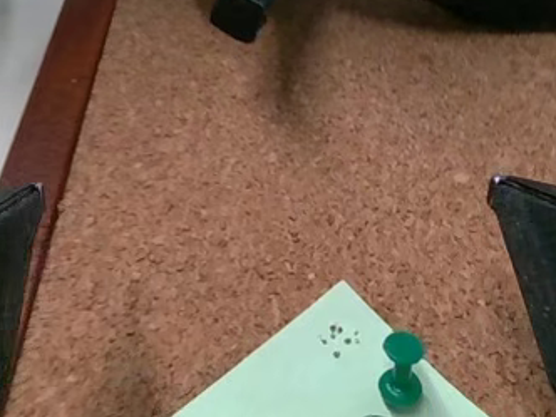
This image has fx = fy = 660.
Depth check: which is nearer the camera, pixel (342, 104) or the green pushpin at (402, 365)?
the green pushpin at (402, 365)
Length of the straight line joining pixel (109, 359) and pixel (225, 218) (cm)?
4.0 centimeters
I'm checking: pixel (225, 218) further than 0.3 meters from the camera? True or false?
false
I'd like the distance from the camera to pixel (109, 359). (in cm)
13.2 centimeters
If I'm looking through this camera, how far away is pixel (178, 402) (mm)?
127 millimeters
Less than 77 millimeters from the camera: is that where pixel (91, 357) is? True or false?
false
